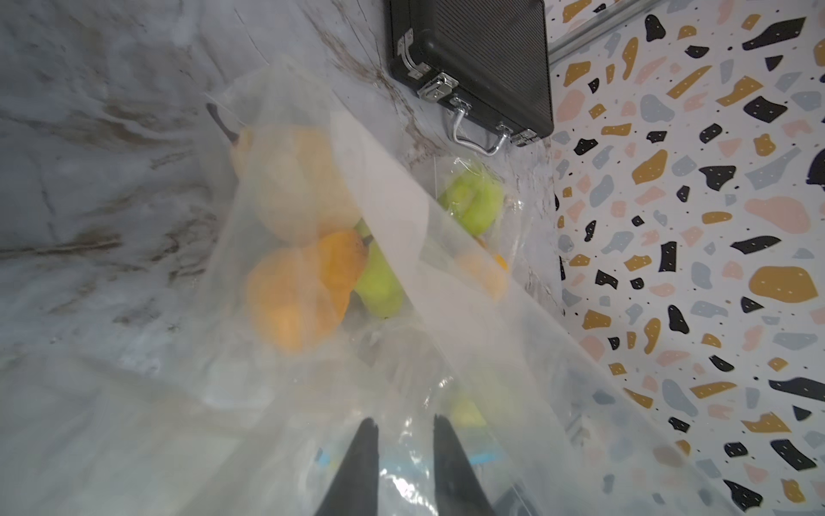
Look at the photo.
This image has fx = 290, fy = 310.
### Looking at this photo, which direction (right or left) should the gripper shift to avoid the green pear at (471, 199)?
left

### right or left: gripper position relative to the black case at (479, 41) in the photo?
left

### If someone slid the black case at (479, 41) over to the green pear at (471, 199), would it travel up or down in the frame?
down

